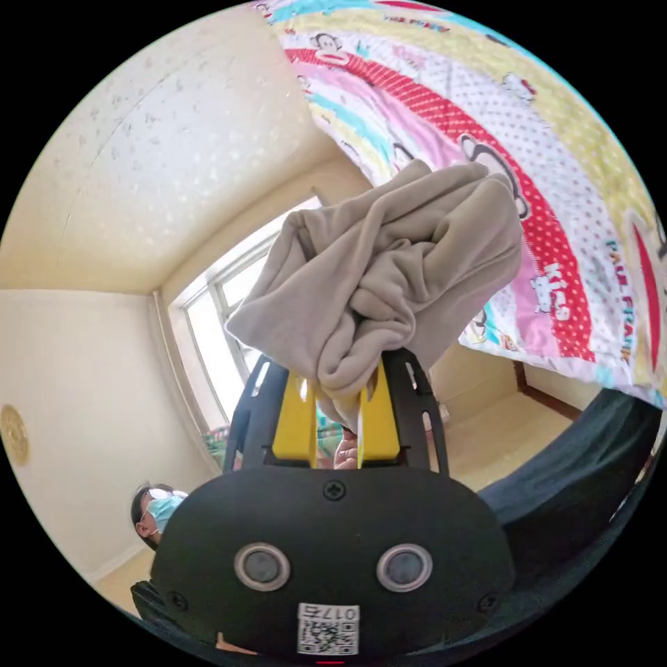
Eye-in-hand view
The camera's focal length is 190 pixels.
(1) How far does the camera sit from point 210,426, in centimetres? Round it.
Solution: The camera is 166 centimetres from point 210,426.
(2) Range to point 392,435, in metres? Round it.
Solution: 0.06 metres, roughly.
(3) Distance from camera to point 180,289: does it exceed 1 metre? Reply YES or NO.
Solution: YES
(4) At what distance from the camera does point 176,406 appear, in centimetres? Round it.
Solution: That's 153 centimetres.
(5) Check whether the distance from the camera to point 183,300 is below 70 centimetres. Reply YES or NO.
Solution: NO
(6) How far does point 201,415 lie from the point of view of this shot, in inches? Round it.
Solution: Close to 64 inches.
